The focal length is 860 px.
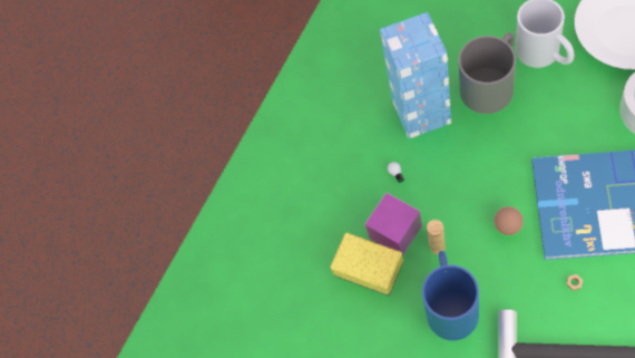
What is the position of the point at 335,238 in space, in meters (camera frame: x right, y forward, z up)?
(0.028, 1.314, -0.090)

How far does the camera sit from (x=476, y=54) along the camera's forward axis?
1.35 metres

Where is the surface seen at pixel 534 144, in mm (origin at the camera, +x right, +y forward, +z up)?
(339, 1322, 54)

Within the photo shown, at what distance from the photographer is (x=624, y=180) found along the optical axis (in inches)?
49.60

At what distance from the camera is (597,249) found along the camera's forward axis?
1223 mm

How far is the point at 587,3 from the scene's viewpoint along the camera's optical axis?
54.77 inches

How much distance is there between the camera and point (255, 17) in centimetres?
242.1

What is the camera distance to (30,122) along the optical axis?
2.40m

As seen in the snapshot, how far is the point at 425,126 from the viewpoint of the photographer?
1.34 meters

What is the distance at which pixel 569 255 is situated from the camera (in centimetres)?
123.4

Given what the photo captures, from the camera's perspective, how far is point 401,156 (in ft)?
4.44

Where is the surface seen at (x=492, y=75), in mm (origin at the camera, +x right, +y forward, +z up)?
(286, 1382, 169)
